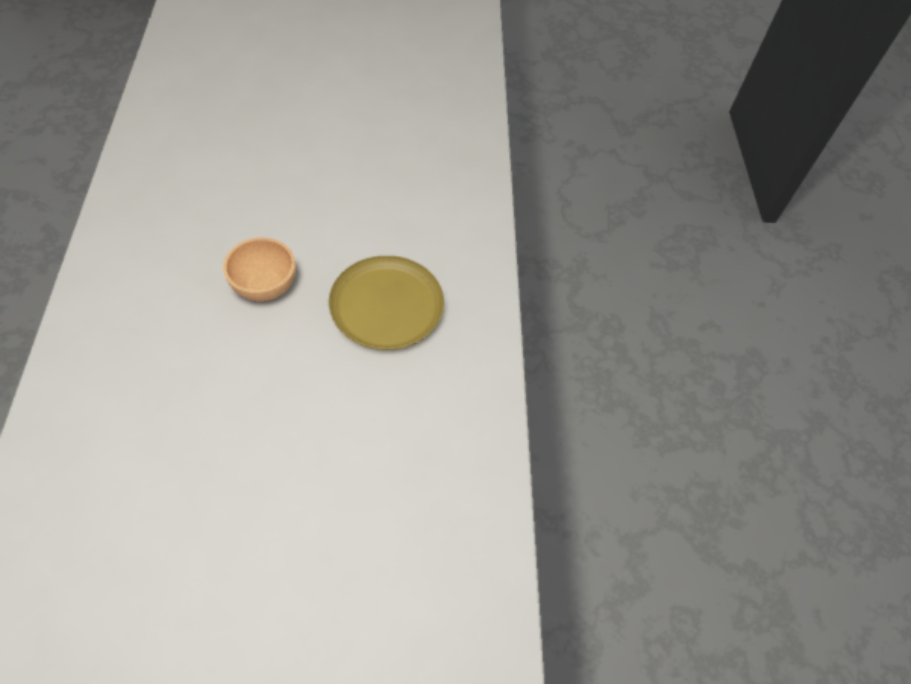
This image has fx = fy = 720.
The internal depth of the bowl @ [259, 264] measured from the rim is 0.039 m.
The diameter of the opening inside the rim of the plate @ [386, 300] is 0.145 m.
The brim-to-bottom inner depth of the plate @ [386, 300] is 0.012 m.
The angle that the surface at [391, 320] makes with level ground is 0°.
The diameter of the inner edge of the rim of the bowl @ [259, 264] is 0.079 m.
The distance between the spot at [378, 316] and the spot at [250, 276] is 0.177 m.
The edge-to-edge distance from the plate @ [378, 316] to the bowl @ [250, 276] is 0.048 m.
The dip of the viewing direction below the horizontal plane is 57°.
